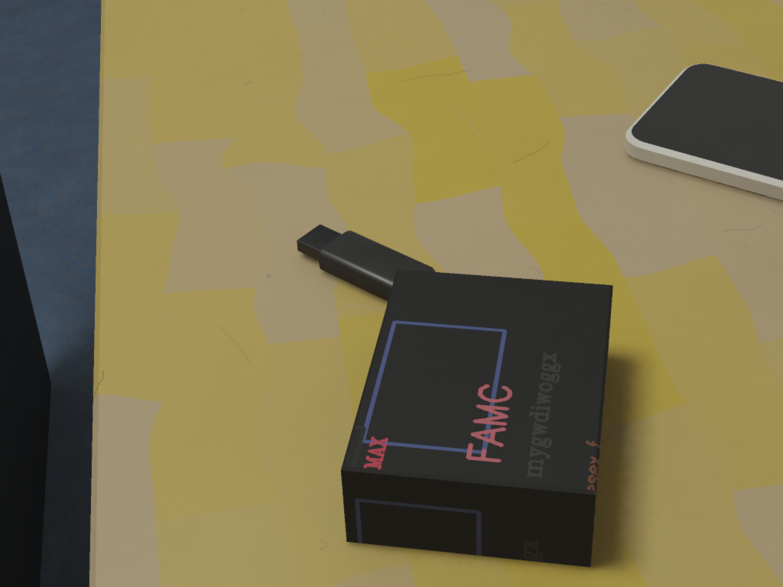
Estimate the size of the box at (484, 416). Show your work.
True size ≈ 6.4 cm
Endpoints: (358, 406), (601, 426)
Apparent size = sqrt((601 - 358)^2 + (426 - 406)^2) = 244 px
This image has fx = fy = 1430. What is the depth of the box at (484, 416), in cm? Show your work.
Depth = focal length * true size / apparent size = 1430 * 6.4 / 244 = 37.5 cm
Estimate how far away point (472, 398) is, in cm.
38.2
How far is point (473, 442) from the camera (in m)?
0.37
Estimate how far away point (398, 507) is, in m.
0.37
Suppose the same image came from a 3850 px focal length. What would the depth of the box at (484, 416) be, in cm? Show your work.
Depth = focal length * true size / apparent size = 3850 * 6.4 / 244 = 101.0 cm
